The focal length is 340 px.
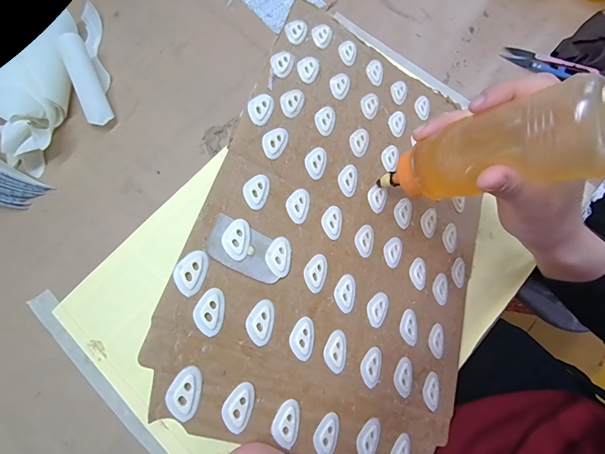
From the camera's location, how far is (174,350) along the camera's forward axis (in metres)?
0.18

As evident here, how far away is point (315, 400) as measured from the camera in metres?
0.21

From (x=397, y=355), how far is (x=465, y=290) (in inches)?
3.97

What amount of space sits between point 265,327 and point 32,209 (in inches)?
12.07

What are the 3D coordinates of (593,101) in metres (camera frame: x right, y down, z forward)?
(0.135, -0.058, 0.156)

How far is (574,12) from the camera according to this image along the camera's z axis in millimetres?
388

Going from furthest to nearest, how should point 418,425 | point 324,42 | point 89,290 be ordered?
point 89,290
point 324,42
point 418,425

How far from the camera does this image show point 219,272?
0.20 metres

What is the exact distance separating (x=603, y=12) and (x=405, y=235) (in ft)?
1.14

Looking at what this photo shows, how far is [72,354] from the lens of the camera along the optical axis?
0.31 m

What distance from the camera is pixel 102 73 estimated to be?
0.38m

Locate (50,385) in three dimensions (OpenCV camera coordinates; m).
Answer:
(-0.230, 0.145, 0.306)

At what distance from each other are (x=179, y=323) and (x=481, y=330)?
0.26m

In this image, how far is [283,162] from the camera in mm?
242

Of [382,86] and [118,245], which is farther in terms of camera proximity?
[118,245]

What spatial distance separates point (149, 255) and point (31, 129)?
6.72 inches

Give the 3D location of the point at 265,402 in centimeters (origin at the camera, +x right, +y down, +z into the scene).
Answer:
(-2.2, 10.5, 20.0)

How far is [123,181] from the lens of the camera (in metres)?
0.35

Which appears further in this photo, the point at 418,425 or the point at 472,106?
the point at 418,425

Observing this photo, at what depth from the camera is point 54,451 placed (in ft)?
0.96

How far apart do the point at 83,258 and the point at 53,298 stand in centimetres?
4.5

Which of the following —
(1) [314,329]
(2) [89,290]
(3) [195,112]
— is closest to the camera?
(1) [314,329]

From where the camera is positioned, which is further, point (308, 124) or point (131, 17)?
point (131, 17)
